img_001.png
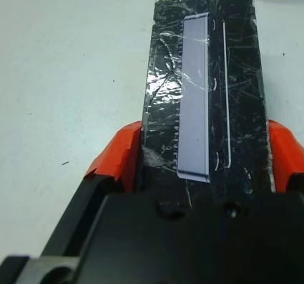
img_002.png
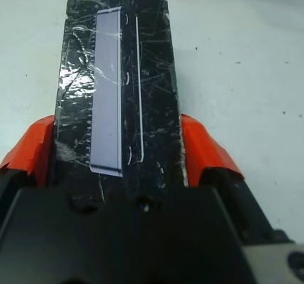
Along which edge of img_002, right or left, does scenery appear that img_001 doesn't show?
right

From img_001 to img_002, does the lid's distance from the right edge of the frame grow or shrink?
grow

